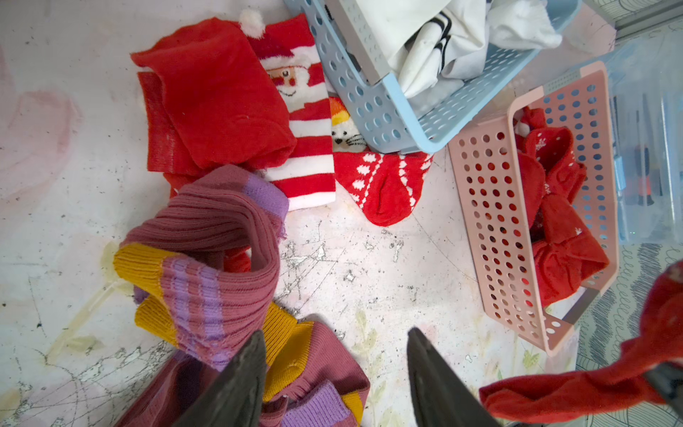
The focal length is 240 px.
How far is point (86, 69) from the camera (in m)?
0.165
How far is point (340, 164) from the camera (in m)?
0.228
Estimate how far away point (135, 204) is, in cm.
18.2
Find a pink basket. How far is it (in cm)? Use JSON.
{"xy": [572, 98], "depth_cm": 33.2}
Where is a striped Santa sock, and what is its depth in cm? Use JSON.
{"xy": [283, 42], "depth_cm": 20.3}
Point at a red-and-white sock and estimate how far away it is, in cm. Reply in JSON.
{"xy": [382, 180], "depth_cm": 25.1}
